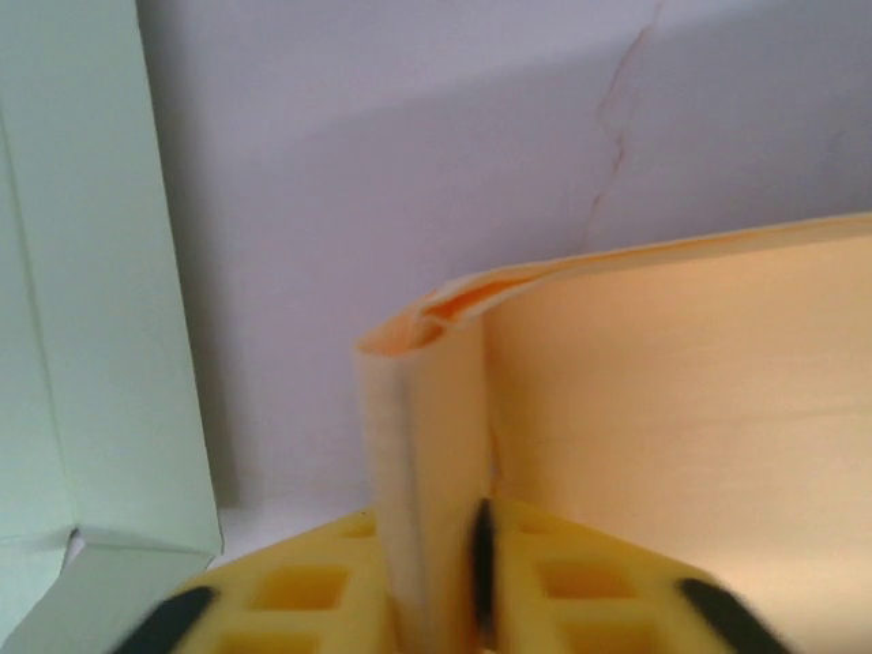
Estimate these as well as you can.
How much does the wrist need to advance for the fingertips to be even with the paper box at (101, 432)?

~2.7 cm

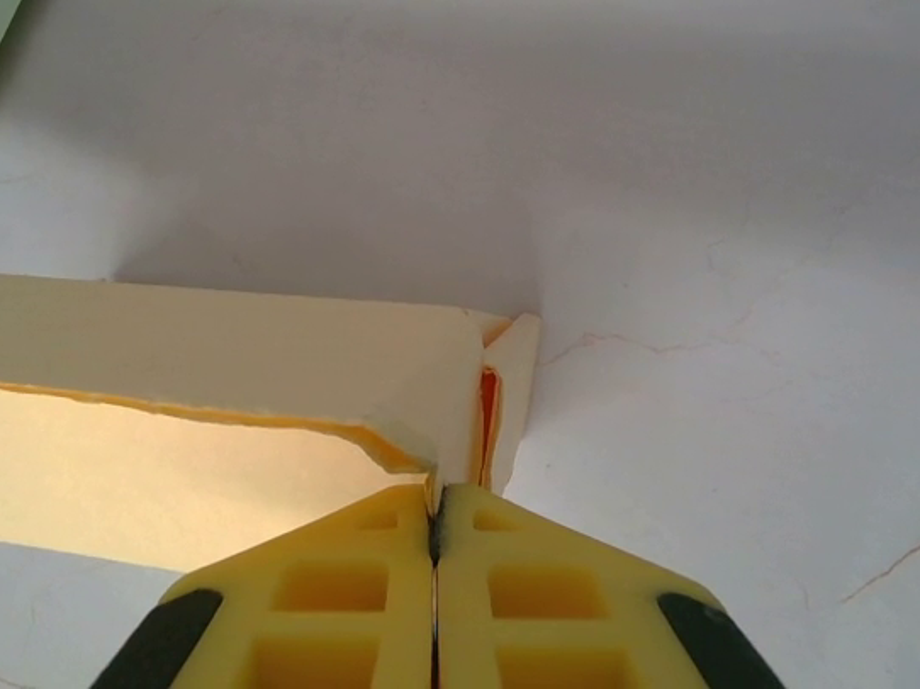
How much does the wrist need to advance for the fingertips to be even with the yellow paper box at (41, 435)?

~1.5 cm

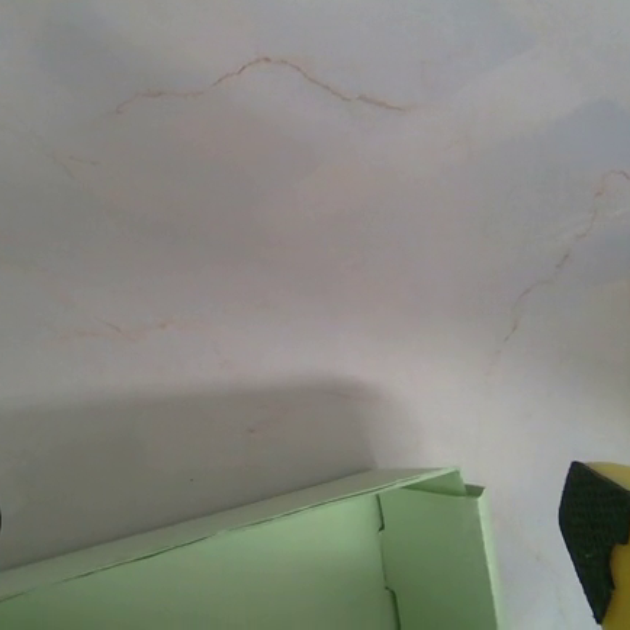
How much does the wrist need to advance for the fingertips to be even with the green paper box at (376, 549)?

~6.5 cm

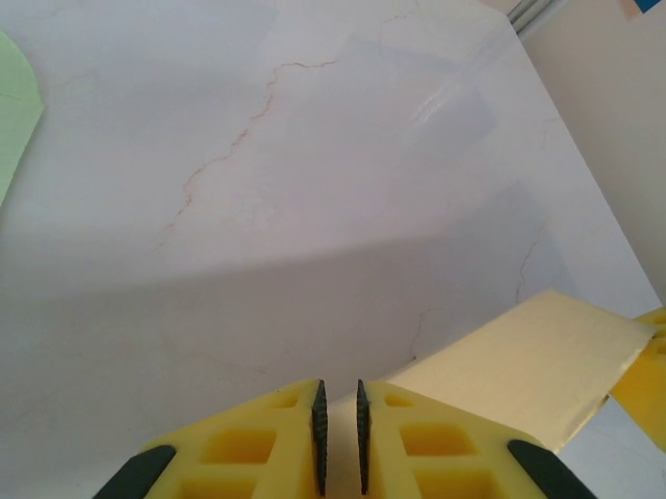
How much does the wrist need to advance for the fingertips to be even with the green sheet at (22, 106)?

~13.2 cm

